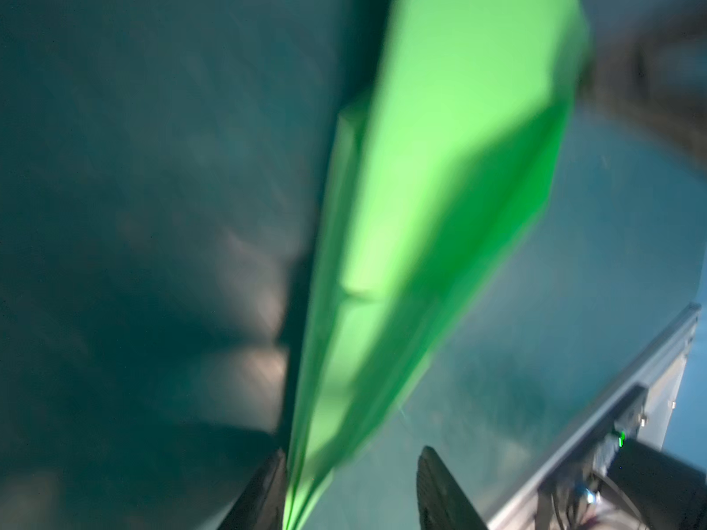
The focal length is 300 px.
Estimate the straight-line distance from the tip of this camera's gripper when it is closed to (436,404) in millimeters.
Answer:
62

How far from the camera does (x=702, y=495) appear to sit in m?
0.223

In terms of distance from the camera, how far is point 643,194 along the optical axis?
8.47 inches

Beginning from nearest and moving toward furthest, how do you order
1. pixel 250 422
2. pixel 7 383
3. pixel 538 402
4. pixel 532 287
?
pixel 7 383, pixel 250 422, pixel 532 287, pixel 538 402

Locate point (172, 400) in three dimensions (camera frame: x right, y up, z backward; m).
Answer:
(-0.048, -0.034, -0.077)

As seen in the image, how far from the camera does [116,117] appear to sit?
0.062 meters

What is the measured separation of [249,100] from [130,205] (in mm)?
36

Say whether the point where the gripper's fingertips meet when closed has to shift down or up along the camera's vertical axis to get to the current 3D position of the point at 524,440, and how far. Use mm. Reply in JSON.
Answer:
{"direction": "down", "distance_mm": 58}

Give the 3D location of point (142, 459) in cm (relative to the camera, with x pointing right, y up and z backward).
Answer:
(-5.6, -4.8, -7.6)

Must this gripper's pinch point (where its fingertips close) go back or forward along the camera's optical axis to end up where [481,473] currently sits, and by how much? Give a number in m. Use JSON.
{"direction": "forward", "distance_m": 0.084}

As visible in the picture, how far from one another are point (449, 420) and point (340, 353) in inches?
3.37

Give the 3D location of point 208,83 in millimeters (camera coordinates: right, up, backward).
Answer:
(-33, 38, -69)

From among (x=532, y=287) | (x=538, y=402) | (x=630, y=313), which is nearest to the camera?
(x=532, y=287)

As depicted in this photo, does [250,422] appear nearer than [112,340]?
No

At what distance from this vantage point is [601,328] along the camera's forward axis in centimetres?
23.0

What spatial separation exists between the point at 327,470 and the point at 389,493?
4.8cm

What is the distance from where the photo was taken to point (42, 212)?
58mm

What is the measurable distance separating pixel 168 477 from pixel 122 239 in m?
0.062

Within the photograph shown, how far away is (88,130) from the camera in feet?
0.197

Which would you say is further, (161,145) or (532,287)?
(532,287)

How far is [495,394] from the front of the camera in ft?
0.544

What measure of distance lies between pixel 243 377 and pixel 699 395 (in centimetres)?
67.6

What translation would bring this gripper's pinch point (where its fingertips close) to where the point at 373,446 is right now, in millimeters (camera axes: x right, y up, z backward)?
(9, -17, -29)

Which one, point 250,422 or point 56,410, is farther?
point 250,422

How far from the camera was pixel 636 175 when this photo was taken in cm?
20.2

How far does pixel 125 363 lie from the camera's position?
0.070 m

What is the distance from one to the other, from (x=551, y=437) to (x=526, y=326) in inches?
4.59
